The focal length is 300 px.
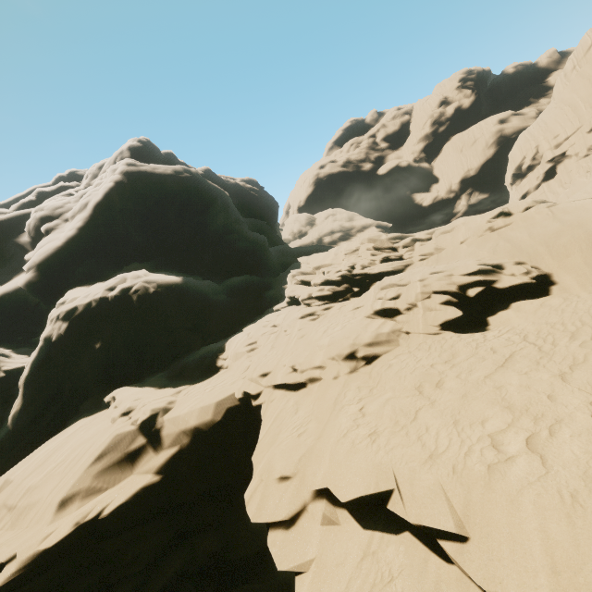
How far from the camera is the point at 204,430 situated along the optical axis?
11.6 m

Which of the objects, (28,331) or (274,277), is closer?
(28,331)

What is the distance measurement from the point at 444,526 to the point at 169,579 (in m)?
11.4

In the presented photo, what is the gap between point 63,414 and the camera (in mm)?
16297

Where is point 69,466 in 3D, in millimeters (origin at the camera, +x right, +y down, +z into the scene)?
(-8763, 6612, 11469)

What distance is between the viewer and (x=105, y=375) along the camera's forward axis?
1686cm

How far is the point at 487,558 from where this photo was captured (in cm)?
333

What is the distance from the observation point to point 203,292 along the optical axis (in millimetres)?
23562

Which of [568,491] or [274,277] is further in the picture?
[274,277]

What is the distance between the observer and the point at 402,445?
536 centimetres

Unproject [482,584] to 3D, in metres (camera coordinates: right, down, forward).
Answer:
(2.00, 3.09, 3.17)

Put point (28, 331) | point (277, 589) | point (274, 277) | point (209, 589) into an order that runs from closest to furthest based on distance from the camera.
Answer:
point (209, 589), point (277, 589), point (28, 331), point (274, 277)

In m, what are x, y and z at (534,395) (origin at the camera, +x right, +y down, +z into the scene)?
(4.11, 1.72, 5.11)

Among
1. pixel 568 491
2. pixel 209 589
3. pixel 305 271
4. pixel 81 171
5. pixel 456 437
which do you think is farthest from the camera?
pixel 81 171

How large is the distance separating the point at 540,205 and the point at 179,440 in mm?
18056

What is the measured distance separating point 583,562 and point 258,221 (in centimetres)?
5148

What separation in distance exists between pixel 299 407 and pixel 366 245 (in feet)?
42.0

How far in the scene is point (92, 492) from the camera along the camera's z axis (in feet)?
33.7

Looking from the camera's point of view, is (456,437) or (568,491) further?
(456,437)

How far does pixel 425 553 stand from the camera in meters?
3.93

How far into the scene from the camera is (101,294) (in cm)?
1930

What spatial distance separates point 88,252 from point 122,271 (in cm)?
493

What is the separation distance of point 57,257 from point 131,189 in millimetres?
10852
